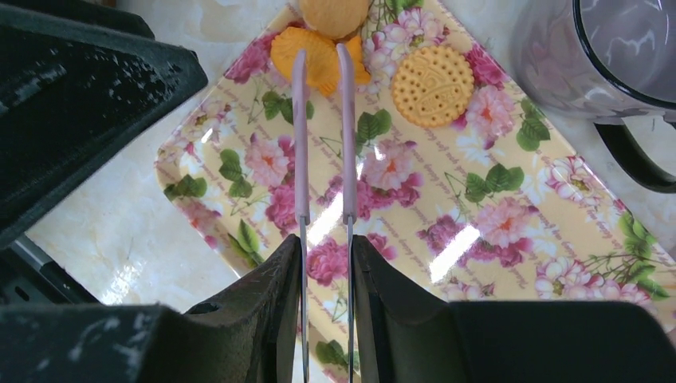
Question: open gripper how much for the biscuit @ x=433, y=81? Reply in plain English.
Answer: It's about 4.7 centimetres across.

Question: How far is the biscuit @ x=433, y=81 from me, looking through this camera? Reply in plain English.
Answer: That's 20.3 centimetres.

